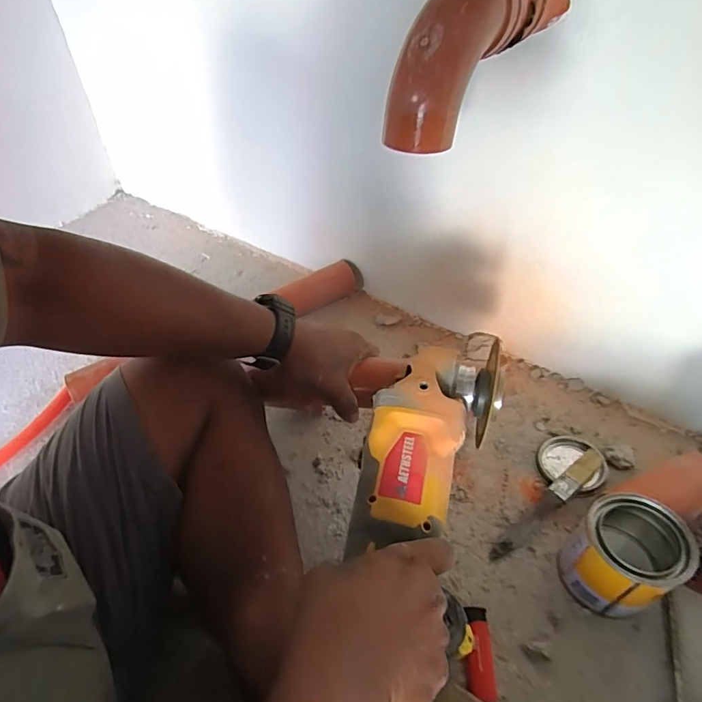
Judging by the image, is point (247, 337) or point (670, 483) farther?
point (670, 483)

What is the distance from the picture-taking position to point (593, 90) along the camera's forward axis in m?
0.50

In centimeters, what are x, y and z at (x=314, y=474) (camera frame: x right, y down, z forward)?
(-5.1, 16.0, 60.2)

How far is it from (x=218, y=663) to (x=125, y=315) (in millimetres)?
363

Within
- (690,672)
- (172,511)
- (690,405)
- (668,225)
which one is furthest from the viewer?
(690,405)

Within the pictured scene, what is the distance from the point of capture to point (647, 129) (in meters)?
0.50

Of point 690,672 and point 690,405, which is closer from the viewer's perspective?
point 690,672

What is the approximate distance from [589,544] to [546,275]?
31.6 cm

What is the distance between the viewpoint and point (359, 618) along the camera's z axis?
10.19 inches

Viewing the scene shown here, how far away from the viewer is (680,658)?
0.46m

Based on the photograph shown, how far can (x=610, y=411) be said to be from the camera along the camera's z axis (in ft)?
2.16

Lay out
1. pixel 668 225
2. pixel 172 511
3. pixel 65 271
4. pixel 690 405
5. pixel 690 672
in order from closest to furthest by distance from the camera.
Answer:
pixel 65 271
pixel 172 511
pixel 690 672
pixel 668 225
pixel 690 405

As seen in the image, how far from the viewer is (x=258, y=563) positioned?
0.42 meters

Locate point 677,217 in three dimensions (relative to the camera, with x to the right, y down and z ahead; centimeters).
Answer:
(31.7, -13.0, 51.8)

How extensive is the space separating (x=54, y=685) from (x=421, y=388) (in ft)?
0.97

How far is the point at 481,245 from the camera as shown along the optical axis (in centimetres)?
65.3

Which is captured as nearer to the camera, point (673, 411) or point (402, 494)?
point (402, 494)

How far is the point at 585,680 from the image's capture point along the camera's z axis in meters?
0.46

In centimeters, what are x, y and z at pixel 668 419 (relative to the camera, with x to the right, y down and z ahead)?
(38.5, 8.7, 63.3)

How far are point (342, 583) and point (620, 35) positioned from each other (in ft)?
1.66

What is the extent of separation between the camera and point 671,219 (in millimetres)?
522

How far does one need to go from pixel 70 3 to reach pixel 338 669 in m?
1.23

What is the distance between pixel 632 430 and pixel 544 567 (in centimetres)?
22.7
